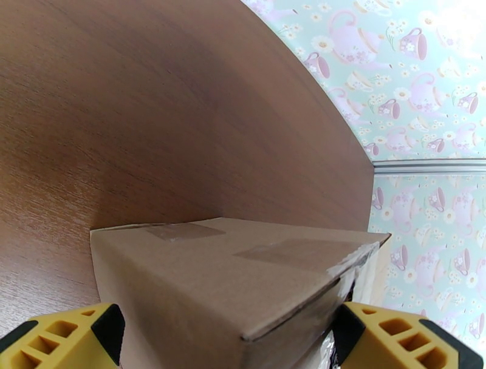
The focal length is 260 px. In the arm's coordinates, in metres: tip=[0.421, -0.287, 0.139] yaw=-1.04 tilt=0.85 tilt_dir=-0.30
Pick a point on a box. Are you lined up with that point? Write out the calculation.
Box: pixel (222, 292)
Where the gripper would land if lowered vertically: (236, 316)
Gap right in the image ≈ -0.017 m
Gap up in the image ≈ 0.017 m
Image right, in the arm's axes = (cos(yaw), sin(yaw)) = (cos(-1.04), sin(-1.04)) = (0.506, -0.862)
Image up, in the arm's axes = (-sin(yaw), cos(yaw)) = (0.862, 0.506)
Move = gap right * image right + gap up * image up = -0.017 * (0.506, -0.862) + 0.017 * (0.862, 0.506) = (0.006, 0.023) m
Goal = tip + move = (0.421, -0.287) + (0.006, 0.023) = (0.427, -0.264) m
Distance to move = sqrt(0.006^2 + 0.023^2) = 0.024 m
Lined up (within 0.02 m)? 0.024 >= 0.02, so no
